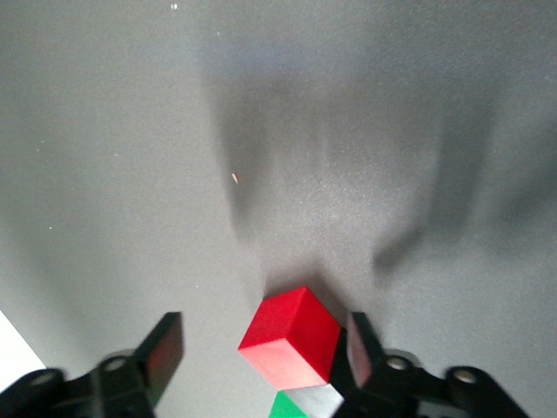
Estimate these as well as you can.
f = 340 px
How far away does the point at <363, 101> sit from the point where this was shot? 120 millimeters
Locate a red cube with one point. <290, 339>
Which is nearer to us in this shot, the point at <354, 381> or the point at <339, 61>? the point at <339, 61>
